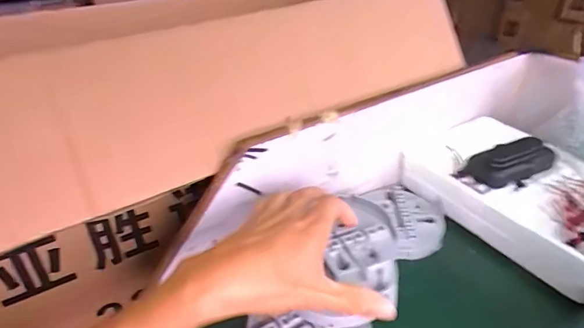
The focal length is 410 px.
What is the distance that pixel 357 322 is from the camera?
1.098 feet

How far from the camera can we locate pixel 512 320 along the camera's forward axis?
41.9 centimetres

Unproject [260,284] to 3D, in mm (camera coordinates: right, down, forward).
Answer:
(-21, 79, 266)

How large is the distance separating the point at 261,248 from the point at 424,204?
0.878 feet

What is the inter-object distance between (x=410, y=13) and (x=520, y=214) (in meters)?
0.265

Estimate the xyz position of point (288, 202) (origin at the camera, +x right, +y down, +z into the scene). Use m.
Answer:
(-0.003, 0.032, 0.342)

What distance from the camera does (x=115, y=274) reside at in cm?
43.7

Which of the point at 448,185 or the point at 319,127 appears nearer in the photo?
the point at 319,127

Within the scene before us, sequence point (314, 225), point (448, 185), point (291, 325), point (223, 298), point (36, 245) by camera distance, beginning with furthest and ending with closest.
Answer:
1. point (448, 185)
2. point (36, 245)
3. point (291, 325)
4. point (314, 225)
5. point (223, 298)

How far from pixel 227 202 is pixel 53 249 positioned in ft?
0.578

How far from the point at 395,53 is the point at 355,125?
0.450 feet

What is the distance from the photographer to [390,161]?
50.2 centimetres

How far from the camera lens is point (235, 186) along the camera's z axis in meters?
0.383

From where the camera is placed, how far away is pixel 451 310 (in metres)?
0.434

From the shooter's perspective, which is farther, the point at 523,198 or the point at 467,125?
the point at 467,125

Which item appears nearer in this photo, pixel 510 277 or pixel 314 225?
pixel 314 225

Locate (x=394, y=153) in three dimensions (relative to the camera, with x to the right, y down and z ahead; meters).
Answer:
(0.125, -0.012, 0.502)

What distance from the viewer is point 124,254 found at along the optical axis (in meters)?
0.442

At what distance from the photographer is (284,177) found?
0.420 meters

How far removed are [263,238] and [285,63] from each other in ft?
0.775

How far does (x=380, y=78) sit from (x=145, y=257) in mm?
356

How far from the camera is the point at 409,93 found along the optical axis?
0.468m

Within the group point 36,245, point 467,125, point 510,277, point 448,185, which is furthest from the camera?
point 467,125
